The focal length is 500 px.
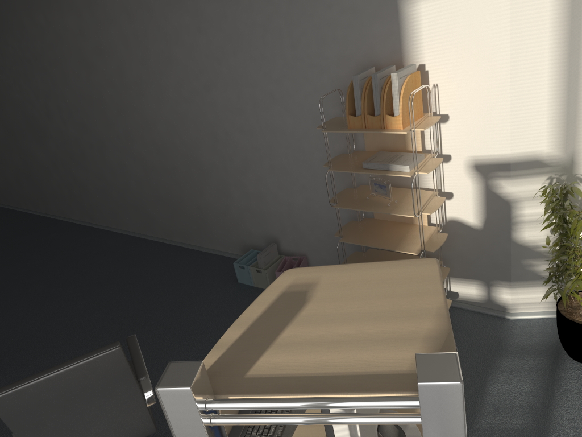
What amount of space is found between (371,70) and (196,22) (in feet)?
5.19

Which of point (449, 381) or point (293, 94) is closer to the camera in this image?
point (449, 381)

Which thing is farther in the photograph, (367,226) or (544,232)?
(367,226)

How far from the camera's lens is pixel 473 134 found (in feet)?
9.51

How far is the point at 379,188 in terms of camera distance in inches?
123

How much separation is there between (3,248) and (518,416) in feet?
19.1

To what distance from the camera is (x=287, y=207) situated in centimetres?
406

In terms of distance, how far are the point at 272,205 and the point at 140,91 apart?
163cm

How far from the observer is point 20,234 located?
6.40 meters

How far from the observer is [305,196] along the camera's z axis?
389 centimetres

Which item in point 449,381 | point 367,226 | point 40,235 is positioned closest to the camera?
point 449,381

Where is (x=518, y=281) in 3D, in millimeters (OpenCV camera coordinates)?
(1427, 394, 3160)

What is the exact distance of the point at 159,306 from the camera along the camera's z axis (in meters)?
4.20

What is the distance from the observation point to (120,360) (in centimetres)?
201

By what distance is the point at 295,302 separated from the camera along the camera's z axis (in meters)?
1.25

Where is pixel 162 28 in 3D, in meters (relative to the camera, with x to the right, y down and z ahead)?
(-1.02, -1.51, 4.00)

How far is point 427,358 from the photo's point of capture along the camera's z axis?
864 millimetres

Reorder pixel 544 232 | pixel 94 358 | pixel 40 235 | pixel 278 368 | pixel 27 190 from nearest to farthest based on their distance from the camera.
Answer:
pixel 278 368, pixel 94 358, pixel 544 232, pixel 40 235, pixel 27 190

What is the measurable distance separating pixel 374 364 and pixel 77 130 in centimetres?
523

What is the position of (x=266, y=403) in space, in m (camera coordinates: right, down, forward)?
(-0.05, 0.34, 0.93)

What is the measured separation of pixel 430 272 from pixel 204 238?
3848 millimetres

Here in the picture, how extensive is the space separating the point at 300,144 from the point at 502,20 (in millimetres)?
1579

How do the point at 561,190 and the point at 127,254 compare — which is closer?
the point at 561,190
